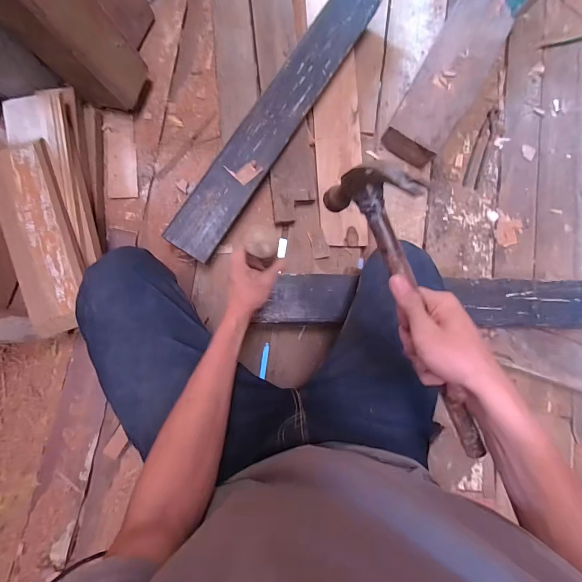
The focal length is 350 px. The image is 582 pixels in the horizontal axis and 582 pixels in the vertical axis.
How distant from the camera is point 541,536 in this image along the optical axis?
0.979 feet

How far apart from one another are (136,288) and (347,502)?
0.366m

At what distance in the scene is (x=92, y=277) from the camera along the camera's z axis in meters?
0.483

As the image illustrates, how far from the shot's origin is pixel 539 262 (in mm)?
857

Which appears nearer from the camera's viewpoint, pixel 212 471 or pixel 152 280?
pixel 212 471

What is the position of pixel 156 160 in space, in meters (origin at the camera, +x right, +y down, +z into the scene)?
(-0.304, -0.296, 0.767)

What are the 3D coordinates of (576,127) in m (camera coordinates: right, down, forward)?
(0.746, -0.428, 0.904)

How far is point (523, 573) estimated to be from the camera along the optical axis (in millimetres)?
212

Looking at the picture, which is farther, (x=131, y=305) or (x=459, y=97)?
(x=459, y=97)

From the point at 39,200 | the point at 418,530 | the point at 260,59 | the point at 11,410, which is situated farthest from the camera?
the point at 260,59

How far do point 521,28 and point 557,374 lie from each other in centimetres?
88.4

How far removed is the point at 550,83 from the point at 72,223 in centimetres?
118.9

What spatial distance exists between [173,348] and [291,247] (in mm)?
410

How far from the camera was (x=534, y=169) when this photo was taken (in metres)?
0.873

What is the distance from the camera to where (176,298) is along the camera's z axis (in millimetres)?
504

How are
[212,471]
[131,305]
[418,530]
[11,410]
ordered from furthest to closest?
[11,410] → [131,305] → [212,471] → [418,530]

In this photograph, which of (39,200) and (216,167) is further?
(216,167)

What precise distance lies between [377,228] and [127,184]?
2.044ft

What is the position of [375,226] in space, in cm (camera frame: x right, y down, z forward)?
(8.3, -6.4, 34.0)

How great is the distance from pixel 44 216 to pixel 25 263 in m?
0.086

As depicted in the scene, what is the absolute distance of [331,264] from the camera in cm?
80.3

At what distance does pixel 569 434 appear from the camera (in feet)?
2.661

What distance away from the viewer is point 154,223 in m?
0.762
